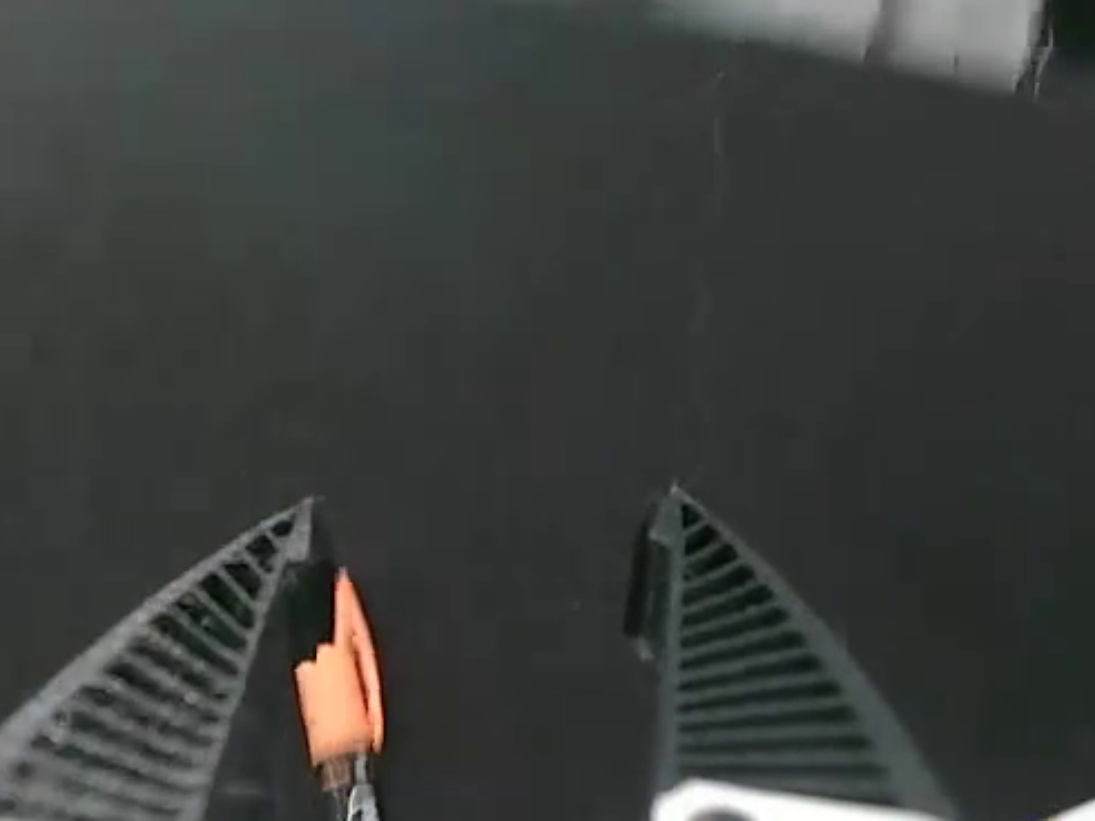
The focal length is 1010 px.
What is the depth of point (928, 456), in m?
0.241
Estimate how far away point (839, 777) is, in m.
0.083
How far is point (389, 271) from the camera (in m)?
0.286
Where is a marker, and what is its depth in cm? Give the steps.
Location: (337, 668)
Endpoints: (306, 738), (383, 727)
Apparent span = √((383 − 306)² + (738 − 727)²) = 78 px
Real span ≈ 1.6 cm
Distance from the camera = focal length × real span ÷ apparent span = 1010 × 1.6 ÷ 78 = 20.7 cm
